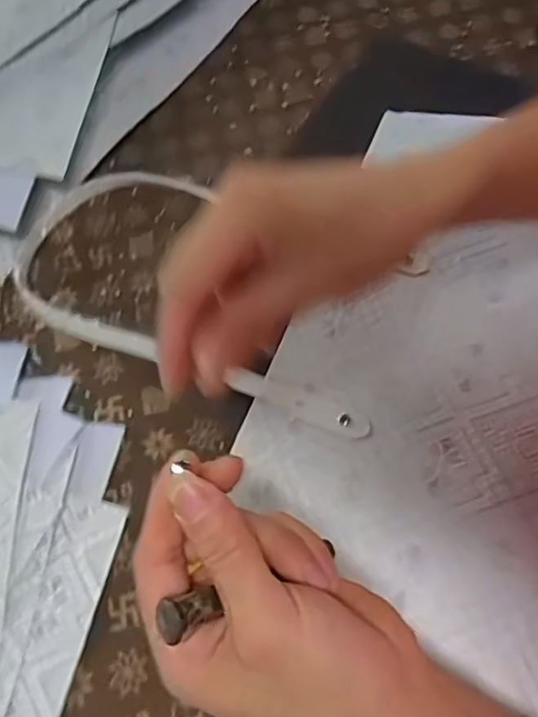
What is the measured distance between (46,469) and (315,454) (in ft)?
0.615

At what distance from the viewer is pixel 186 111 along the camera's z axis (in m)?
0.541

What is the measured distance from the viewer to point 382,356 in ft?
1.385

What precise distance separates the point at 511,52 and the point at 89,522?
0.535 m

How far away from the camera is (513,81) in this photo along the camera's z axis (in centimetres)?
50.0

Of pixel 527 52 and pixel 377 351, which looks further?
pixel 527 52

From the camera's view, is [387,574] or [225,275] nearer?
[225,275]

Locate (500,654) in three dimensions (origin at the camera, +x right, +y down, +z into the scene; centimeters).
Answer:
(13.8, 17.3, 36.1)

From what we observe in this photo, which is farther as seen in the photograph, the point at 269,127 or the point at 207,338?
the point at 269,127

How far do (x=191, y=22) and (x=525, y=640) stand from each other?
1.963ft

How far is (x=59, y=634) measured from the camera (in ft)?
1.347

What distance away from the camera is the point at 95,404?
0.461m

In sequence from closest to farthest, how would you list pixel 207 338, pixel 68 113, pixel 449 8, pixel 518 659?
1. pixel 207 338
2. pixel 518 659
3. pixel 68 113
4. pixel 449 8

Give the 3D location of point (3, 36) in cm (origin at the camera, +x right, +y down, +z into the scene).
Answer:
(-22.3, -27.2, 48.6)

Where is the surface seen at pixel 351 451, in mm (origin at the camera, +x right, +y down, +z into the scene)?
(57, 61, 407)

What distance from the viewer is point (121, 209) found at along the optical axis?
0.512 metres

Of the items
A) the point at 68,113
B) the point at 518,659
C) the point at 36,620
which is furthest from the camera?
the point at 68,113

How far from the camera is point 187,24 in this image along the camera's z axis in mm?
570

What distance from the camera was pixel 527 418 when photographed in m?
0.397

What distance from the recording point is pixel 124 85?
54.2 cm

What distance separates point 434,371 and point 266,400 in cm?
12.1

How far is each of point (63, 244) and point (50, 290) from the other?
0.140ft

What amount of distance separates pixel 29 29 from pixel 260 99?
0.204 m
